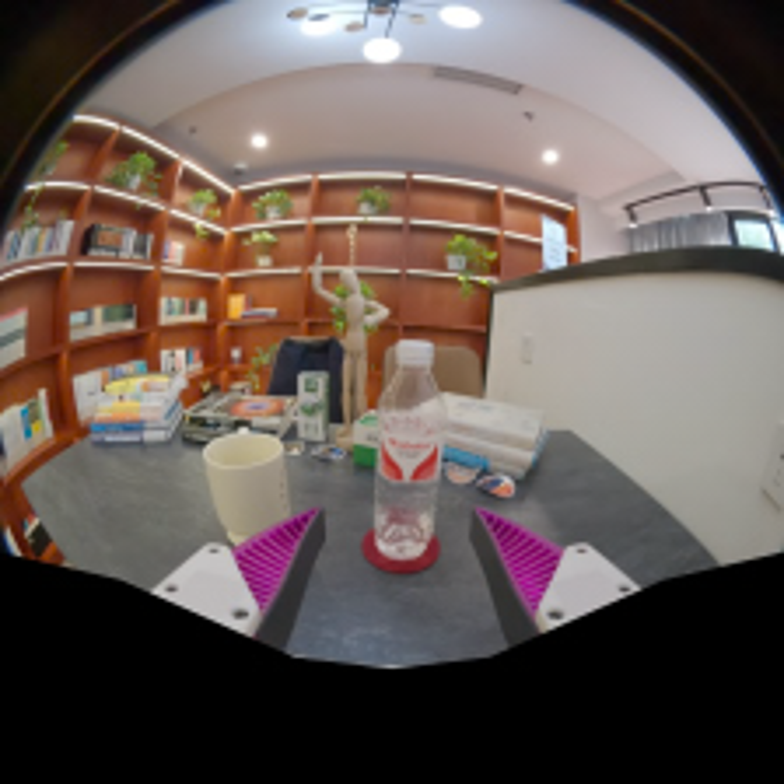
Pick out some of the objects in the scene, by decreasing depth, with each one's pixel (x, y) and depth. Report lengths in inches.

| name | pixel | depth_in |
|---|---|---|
| green potted plant | [260, 358] | 95.2 |
| book | [236, 302] | 92.5 |
| wooden bookshelf | [229, 274] | 89.0 |
| green potted plant | [264, 239] | 85.4 |
| green potted plant | [372, 201] | 83.4 |
| green potted plant | [271, 204] | 81.3 |
| green potted plant | [201, 201] | 66.1 |
| dark office chair | [295, 355] | 45.7 |
| white green box | [313, 386] | 22.0 |
| wooden mannequin figure | [362, 313] | 20.6 |
| white green box | [365, 428] | 19.2 |
| red round coaster | [369, 544] | 12.4 |
| cream mug | [246, 474] | 9.9 |
| clear plastic bottle | [411, 407] | 9.8 |

